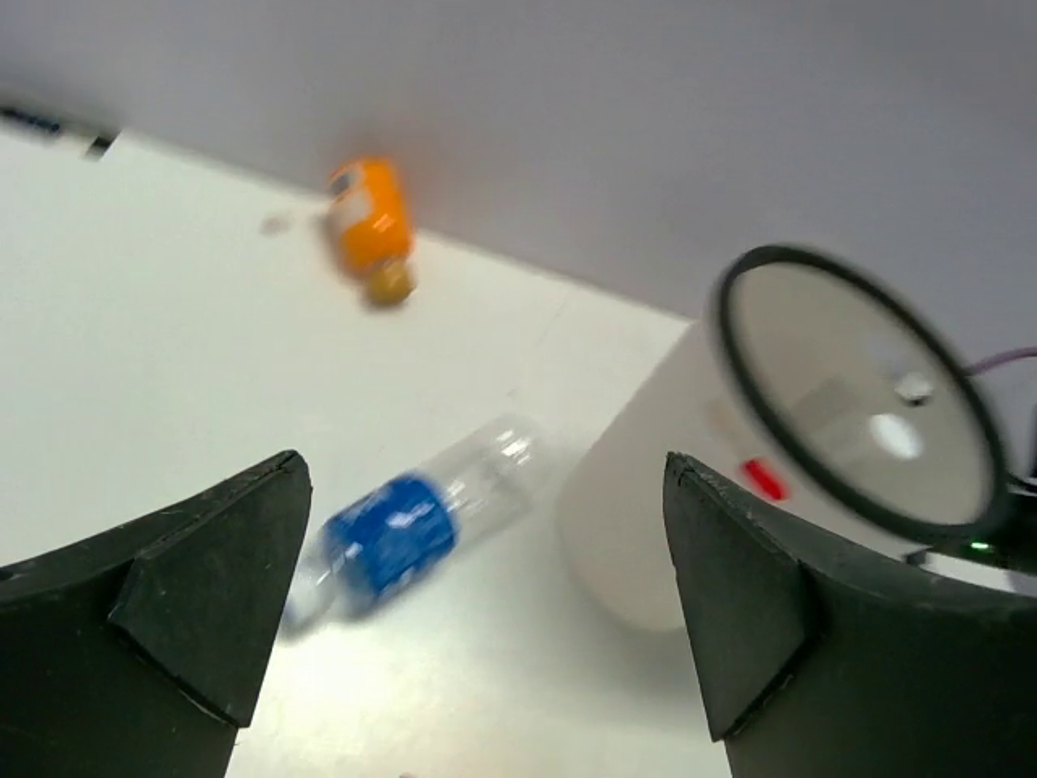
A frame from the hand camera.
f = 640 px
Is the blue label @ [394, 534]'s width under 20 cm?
Yes.
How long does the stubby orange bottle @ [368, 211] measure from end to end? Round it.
13 cm.
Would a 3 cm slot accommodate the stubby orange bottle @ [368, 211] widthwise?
No.
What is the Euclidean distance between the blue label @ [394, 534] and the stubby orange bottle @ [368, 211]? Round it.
29 cm.
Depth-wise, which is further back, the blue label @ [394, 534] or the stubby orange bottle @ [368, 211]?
The stubby orange bottle.
